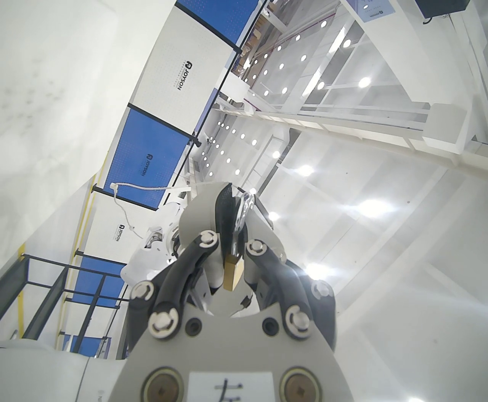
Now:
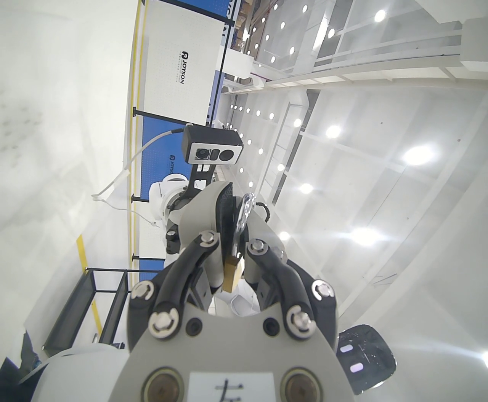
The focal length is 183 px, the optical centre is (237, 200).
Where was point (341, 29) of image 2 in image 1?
[330, 84]
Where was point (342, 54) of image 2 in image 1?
[326, 106]
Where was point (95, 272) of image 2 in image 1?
[31, 261]
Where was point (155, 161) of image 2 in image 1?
[130, 156]
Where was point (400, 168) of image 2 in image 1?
[356, 216]
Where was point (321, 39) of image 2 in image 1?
[311, 88]
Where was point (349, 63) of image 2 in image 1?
[330, 115]
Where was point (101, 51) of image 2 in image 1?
[129, 48]
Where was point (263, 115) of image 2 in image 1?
[247, 140]
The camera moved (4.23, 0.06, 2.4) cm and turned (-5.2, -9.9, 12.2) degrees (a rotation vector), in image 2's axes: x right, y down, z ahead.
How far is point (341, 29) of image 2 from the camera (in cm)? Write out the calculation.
Same point in image 1: (330, 84)
Lens distortion: too large to triangulate
Depth by eye ≈ 679.1 cm
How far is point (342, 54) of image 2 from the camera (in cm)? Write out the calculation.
Same point in image 1: (326, 106)
Lens distortion: too large to triangulate
Depth by eye ≈ 669.0 cm
